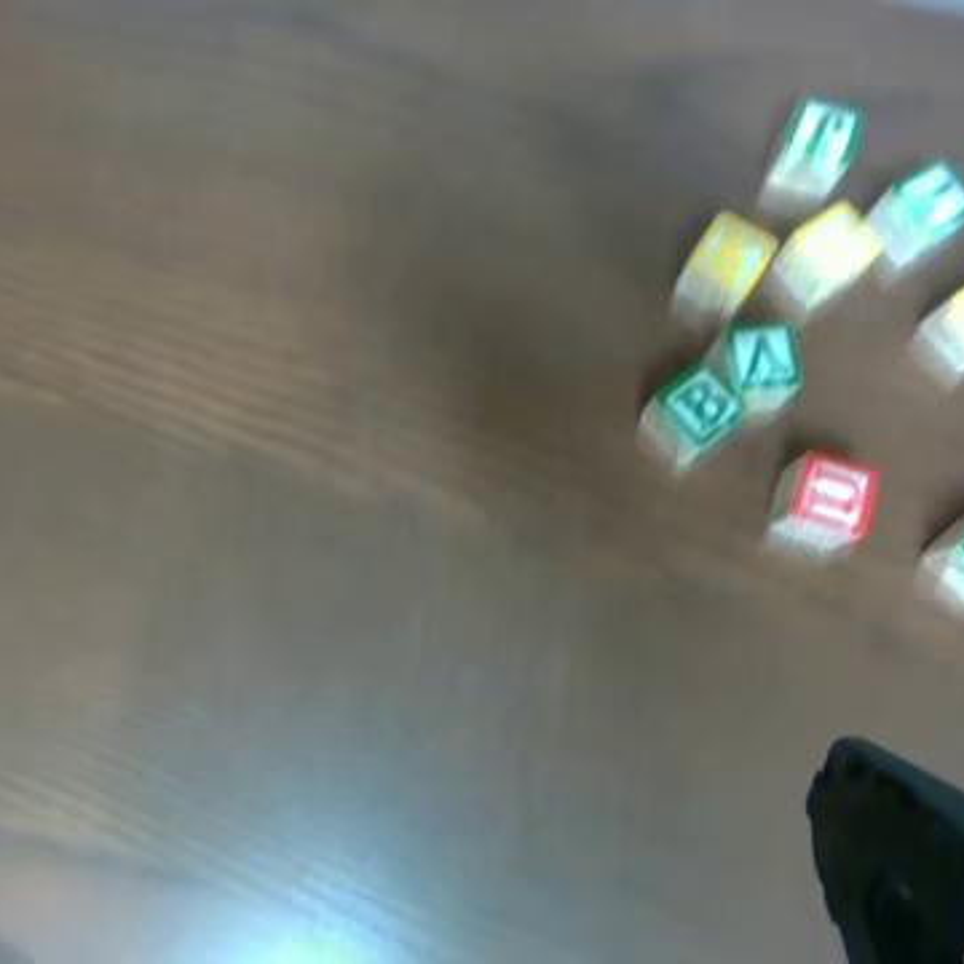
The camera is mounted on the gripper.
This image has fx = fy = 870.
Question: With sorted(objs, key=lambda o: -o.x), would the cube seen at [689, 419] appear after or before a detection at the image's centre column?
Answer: before

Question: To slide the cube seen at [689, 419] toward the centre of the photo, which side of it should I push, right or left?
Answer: right

